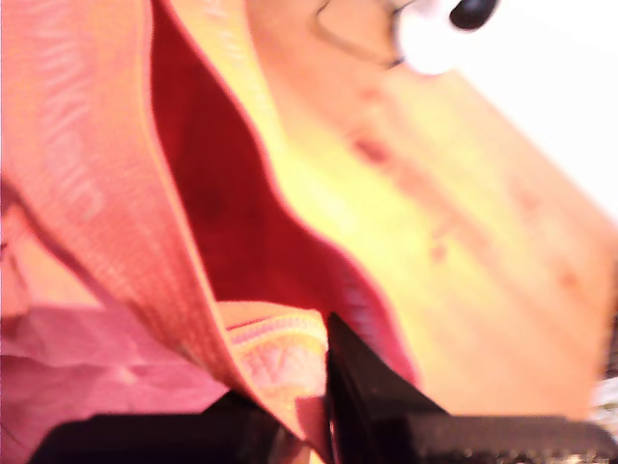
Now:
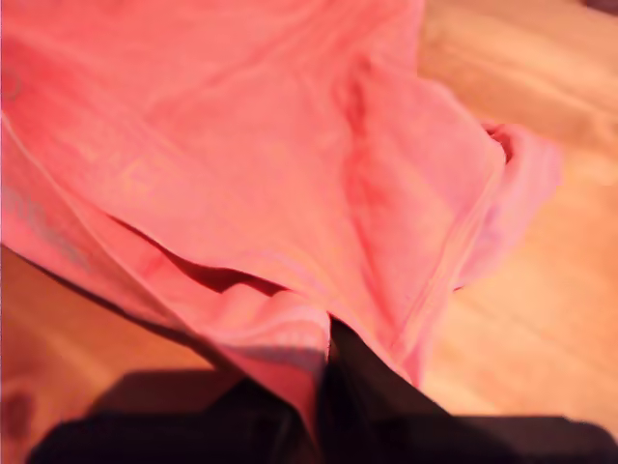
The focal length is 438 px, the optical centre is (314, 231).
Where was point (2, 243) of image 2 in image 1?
out of view
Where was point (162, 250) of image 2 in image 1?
out of view
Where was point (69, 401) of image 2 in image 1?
out of view
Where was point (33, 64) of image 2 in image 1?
out of view
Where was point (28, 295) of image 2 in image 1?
out of view
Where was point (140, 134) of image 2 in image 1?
out of view
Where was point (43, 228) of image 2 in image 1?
out of view
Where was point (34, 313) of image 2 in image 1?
out of view
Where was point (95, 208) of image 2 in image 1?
out of view
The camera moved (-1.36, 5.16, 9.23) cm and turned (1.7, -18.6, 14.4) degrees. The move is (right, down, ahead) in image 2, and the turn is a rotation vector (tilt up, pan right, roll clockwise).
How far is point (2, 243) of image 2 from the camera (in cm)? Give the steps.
Same point in image 1: out of view, so can't triangulate
Depth by eye: about 16.6 cm
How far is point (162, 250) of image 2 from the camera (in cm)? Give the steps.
Same point in image 1: out of view, so can't triangulate
Depth by eye: about 16.0 cm
